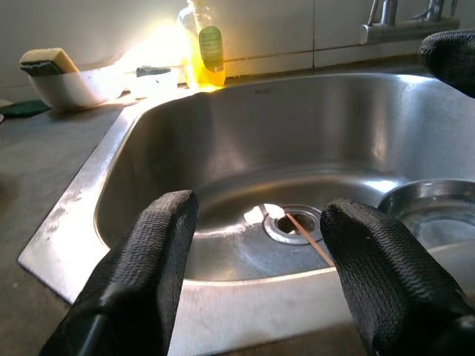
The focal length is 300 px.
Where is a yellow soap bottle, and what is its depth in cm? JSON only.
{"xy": [202, 38], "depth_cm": 47.2}
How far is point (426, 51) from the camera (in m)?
0.15
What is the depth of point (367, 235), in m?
0.07
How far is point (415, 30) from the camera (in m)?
0.49
